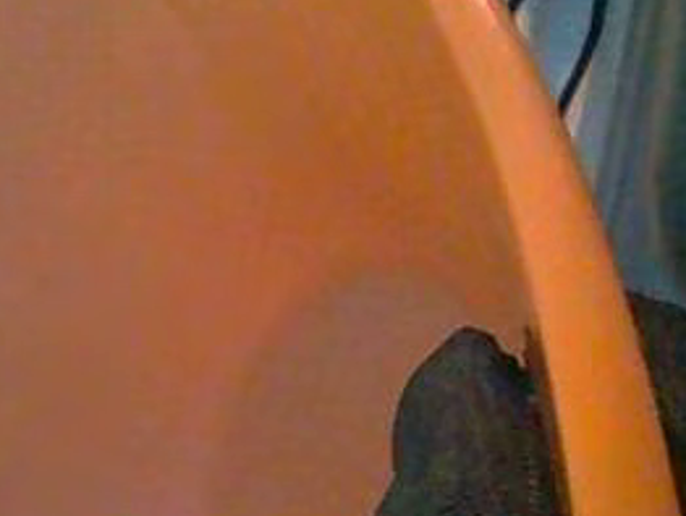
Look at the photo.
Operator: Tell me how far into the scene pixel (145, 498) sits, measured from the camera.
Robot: Approximately 19.9 cm.
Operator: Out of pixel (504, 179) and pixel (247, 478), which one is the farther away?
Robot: Pixel (247, 478) is deeper.
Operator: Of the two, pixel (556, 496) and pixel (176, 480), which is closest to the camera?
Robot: Pixel (556, 496) is in front.
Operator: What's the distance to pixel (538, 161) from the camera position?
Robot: Somewhere near 7.0 cm.
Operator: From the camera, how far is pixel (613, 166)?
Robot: 43.2 cm from the camera.
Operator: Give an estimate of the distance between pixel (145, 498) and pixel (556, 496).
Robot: roughly 14.7 cm
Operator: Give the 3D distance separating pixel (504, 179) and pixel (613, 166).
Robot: I get 37.7 cm.
